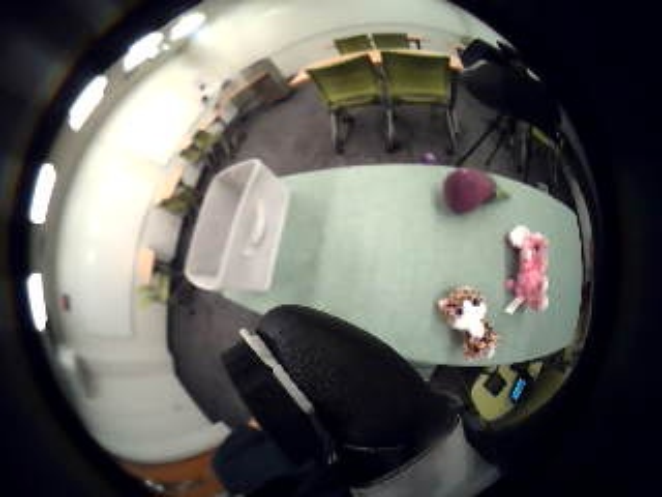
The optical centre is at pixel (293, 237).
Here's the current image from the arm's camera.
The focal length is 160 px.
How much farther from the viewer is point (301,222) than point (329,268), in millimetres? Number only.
71
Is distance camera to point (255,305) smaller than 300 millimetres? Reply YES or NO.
NO
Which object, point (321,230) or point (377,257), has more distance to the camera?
point (321,230)
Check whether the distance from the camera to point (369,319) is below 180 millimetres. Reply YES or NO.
NO
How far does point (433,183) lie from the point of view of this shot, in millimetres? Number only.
288
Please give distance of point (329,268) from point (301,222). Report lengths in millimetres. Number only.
149
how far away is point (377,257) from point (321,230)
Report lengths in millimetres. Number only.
150
